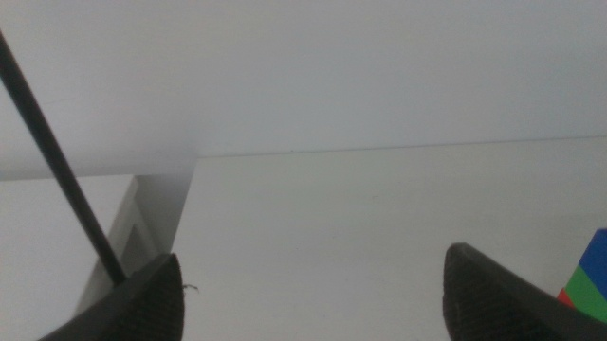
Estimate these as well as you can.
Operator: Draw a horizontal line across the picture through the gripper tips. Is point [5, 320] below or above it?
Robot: Below
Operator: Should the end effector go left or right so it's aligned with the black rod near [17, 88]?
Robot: Left
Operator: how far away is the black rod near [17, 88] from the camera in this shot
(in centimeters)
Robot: Approximately 39.8 cm
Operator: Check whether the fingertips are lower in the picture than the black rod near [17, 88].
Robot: Yes
